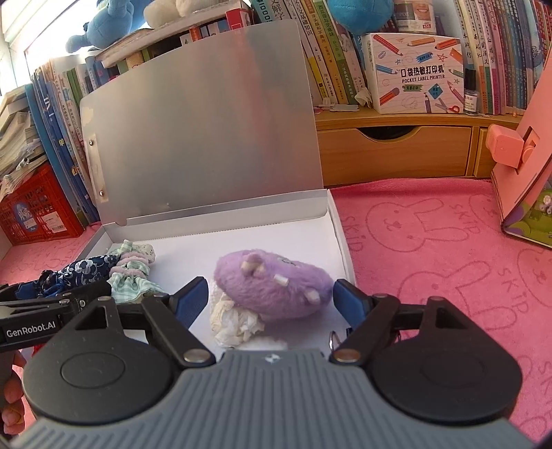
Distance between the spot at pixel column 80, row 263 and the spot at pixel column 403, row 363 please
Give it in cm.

roughly 25.1 cm

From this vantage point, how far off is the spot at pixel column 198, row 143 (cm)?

roughly 26.8 cm

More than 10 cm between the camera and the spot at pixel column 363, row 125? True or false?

true

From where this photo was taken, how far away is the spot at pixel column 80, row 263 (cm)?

roughly 18.7 cm

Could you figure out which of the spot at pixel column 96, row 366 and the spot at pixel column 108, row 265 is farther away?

the spot at pixel column 108, row 265

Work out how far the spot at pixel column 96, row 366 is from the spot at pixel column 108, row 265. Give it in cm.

roughly 19.8 cm

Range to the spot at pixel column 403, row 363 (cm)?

roughly 4.9 cm

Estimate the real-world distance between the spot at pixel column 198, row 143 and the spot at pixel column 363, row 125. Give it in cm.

roughly 18.4 cm

